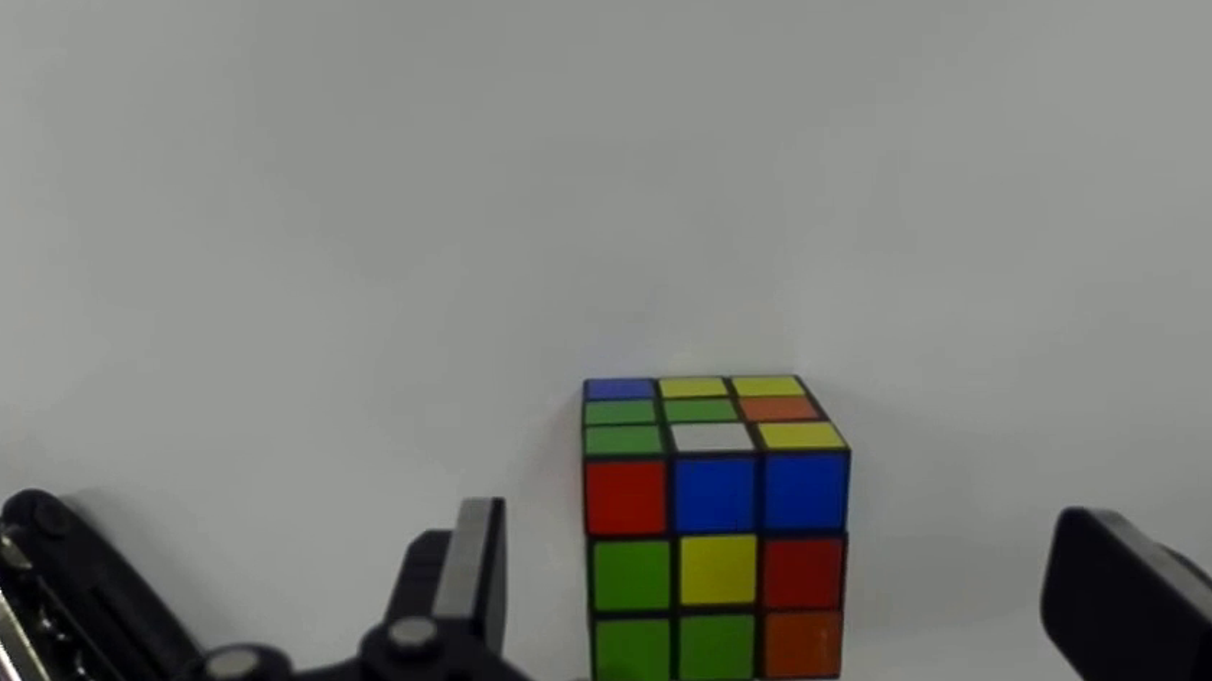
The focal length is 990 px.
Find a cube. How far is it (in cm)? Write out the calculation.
Pixel: (713, 450)
Edge pixels: (584, 532), (845, 526)
Span in pixels = √((845 - 584)² + (532 - 526)²) = 261 px
Real span ≈ 5.2 cm
Distance from the camera = focal length × real span / span in pixels = 990 × 5.2 / 261 = 19.7 cm
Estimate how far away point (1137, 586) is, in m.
0.136
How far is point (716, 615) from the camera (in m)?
0.206
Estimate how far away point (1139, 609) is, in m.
0.136
